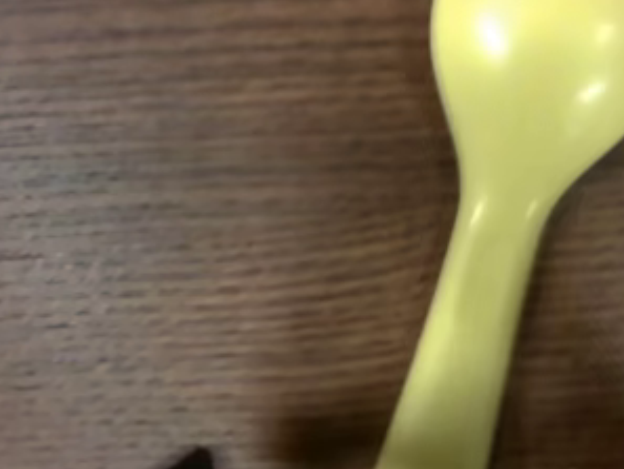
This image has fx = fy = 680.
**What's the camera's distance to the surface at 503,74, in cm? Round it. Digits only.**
9

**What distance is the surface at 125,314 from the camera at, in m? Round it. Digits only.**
0.11

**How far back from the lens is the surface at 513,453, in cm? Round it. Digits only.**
10

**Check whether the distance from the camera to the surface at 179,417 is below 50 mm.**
no

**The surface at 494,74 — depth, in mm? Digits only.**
87

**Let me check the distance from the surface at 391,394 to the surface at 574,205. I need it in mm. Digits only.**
40

